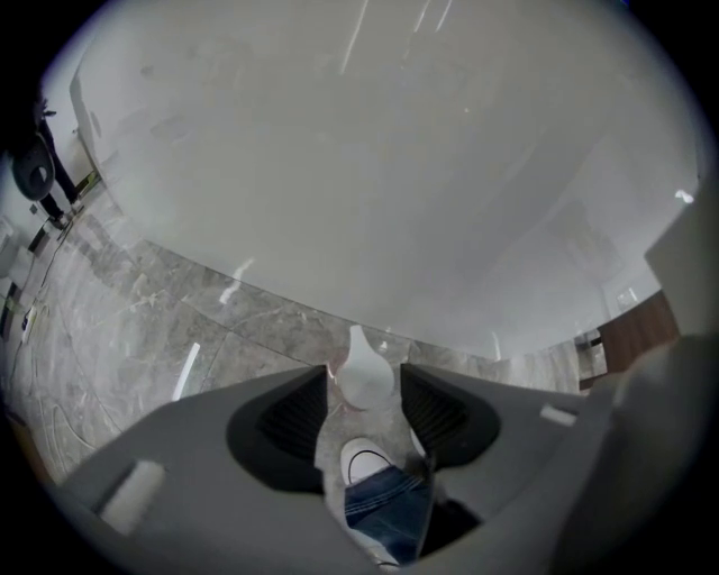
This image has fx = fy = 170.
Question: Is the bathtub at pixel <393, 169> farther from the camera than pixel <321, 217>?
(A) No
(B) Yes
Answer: A

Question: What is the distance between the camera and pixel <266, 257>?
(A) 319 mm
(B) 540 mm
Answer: A

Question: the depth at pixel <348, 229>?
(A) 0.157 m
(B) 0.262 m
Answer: B

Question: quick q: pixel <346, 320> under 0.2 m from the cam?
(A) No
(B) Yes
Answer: A

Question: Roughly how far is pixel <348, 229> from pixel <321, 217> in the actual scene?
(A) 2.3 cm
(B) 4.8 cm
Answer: B

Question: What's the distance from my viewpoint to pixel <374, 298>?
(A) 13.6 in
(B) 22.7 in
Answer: A

